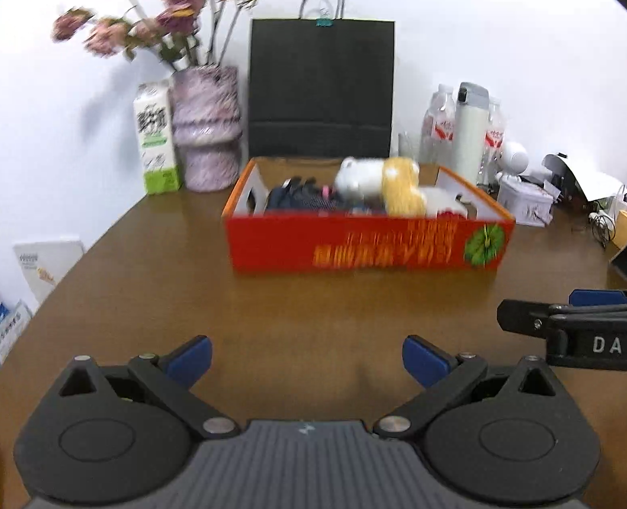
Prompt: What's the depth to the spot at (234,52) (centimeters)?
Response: 47.4 centimeters.

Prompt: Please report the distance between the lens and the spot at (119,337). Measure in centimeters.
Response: 21.9 centimeters.

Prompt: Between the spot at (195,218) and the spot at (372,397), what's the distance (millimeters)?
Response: 357 millimeters.

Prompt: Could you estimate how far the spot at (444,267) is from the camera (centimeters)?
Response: 30.4 centimeters.

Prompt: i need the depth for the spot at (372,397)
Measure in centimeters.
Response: 18.5 centimeters.

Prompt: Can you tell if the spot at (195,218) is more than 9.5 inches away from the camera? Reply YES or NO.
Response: YES.

